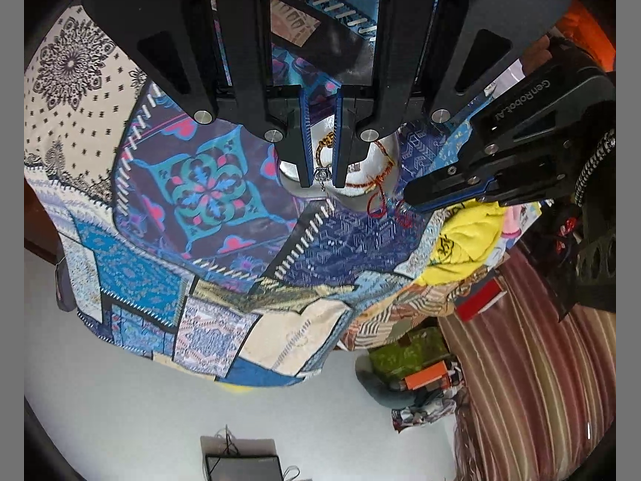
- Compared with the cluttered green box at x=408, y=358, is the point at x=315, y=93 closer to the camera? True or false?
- True.
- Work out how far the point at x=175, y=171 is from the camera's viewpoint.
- Approximately 15.8 cm.
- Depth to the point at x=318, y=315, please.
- Approximately 46.8 cm.
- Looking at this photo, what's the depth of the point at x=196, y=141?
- Approximately 15.3 cm.
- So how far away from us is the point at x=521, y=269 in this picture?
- Approximately 117.0 cm.
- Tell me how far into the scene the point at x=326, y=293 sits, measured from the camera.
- Approximately 38.7 cm.
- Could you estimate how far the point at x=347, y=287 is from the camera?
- Approximately 35.0 cm.
